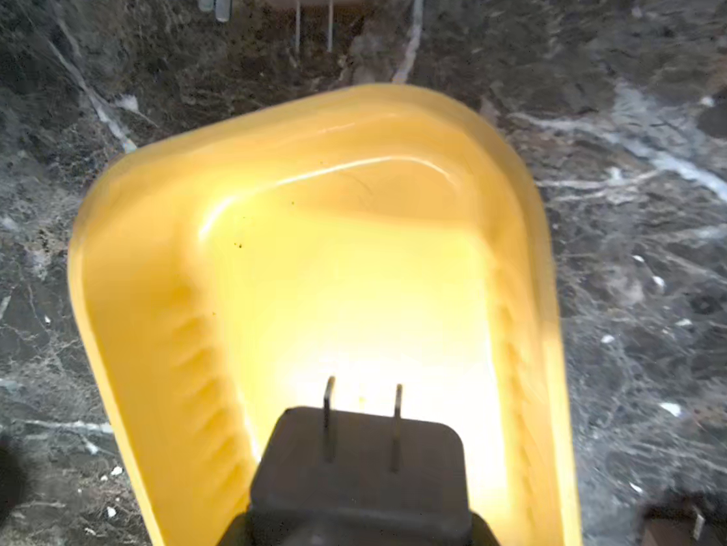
Measured in 3D, the distance from the point at (649, 150) to the point at (547, 380) is 10.0 cm.
Measured in 3D, the distance from the pinkish-beige cube-shaped plug seen at (360, 478) to the point at (208, 36) is 18.7 cm.
Measured in 3D, the distance from the point at (156, 92) to the point at (481, 417) is 20.9 cm.
Measured in 3D, the distance from the point at (121, 410) to the point at (33, 309) is 12.7 cm.
